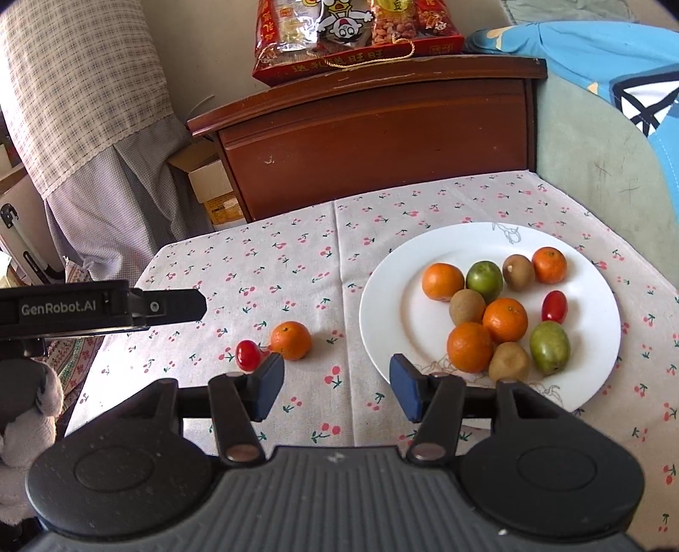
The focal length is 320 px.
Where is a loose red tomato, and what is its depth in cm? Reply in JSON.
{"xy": [247, 355], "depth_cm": 22.8}
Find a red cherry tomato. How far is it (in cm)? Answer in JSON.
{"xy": [554, 307], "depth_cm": 18.0}
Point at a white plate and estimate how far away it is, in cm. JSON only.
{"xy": [391, 306], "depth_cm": 23.7}
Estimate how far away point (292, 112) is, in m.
0.360
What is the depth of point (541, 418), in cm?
6.5
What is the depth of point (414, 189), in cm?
38.9
